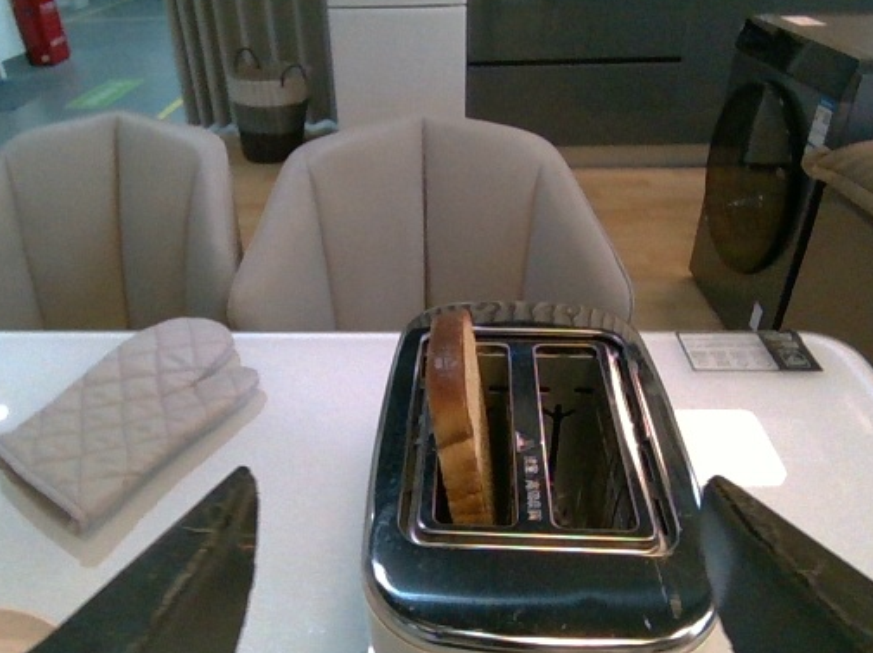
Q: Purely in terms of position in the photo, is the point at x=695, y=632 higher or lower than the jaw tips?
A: lower
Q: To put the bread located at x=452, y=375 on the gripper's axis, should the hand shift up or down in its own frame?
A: down
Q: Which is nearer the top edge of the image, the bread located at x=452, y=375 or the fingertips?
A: the bread located at x=452, y=375
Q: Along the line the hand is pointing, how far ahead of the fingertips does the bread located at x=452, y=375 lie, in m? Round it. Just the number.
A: 0.20
